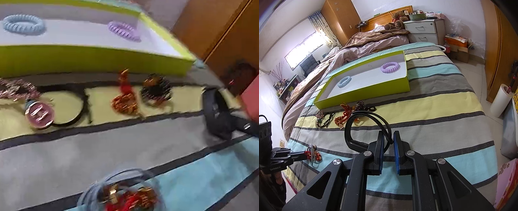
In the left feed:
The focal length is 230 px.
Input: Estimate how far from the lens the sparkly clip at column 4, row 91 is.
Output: 0.156 m
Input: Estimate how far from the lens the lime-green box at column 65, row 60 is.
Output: 0.201 m
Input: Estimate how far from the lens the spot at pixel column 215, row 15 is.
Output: 1.050 m
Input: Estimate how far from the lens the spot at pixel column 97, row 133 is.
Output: 0.175 m
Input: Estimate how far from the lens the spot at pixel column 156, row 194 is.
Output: 0.155 m
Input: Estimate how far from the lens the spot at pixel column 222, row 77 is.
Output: 1.073 m
